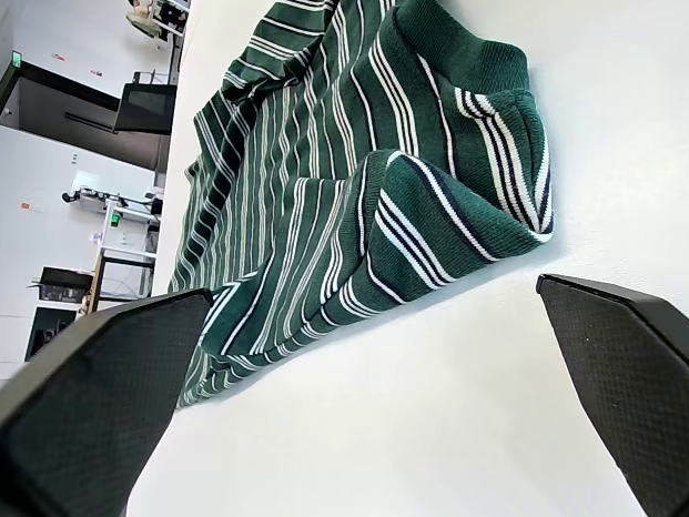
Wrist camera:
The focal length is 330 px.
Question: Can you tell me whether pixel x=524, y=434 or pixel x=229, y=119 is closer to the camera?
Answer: pixel x=524, y=434

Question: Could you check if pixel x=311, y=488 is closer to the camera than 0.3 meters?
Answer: yep

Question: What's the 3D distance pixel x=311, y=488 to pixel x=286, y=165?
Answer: 0.231 meters

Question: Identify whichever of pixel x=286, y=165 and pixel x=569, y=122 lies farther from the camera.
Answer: pixel x=286, y=165

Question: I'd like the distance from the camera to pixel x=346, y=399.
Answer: 0.178 meters

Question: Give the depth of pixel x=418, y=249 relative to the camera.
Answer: 0.133 meters

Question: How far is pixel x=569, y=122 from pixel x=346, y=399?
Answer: 0.158 meters

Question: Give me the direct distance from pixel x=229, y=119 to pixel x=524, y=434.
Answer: 0.406 meters

